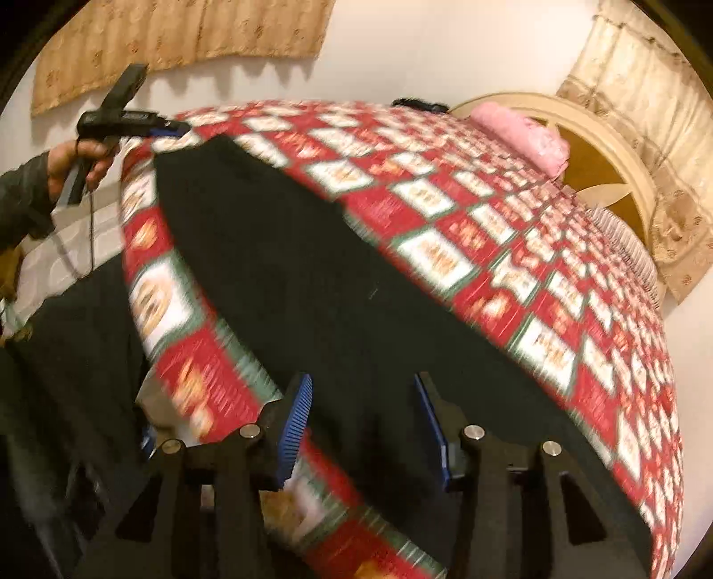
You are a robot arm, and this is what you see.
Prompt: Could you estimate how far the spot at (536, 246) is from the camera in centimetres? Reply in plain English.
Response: Approximately 42.0 centimeters.

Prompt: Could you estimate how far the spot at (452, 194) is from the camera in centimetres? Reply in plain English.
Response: Approximately 41.3 centimeters.

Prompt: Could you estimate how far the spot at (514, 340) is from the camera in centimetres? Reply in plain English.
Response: Approximately 23.8 centimeters.

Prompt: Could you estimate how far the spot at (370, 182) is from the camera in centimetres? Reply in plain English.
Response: Approximately 36.4 centimeters.

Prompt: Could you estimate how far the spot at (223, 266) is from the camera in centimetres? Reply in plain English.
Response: Approximately 20.5 centimeters.

